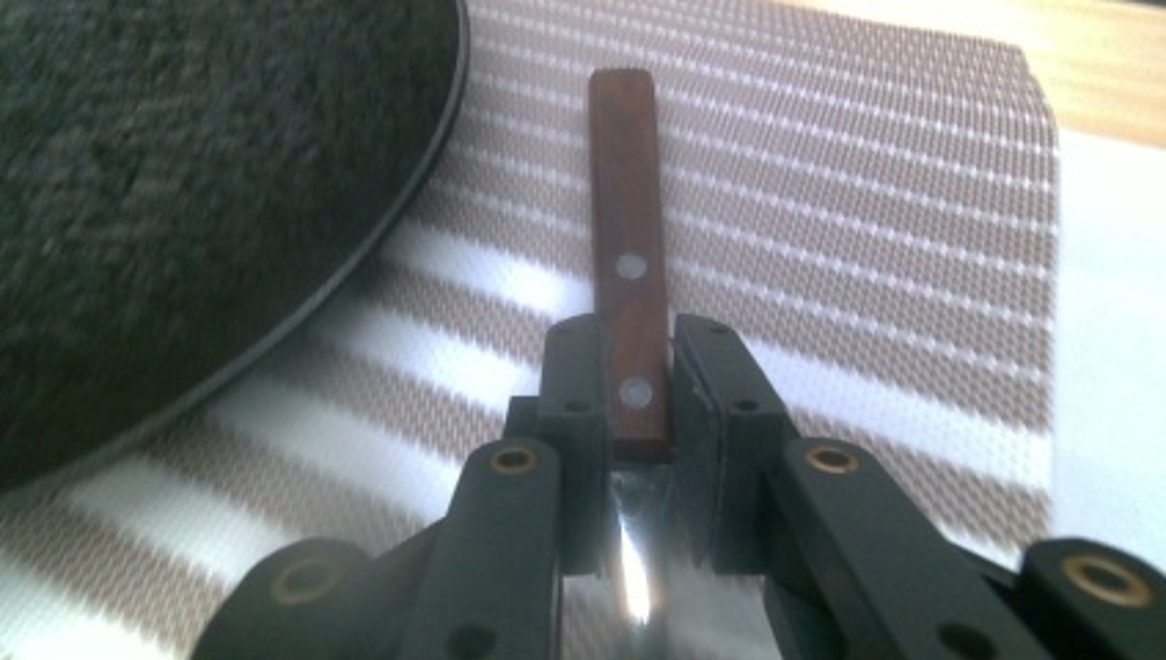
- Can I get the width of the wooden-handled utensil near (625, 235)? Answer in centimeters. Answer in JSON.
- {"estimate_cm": 1.2}
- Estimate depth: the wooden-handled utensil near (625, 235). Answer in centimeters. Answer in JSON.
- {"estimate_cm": 10.2}
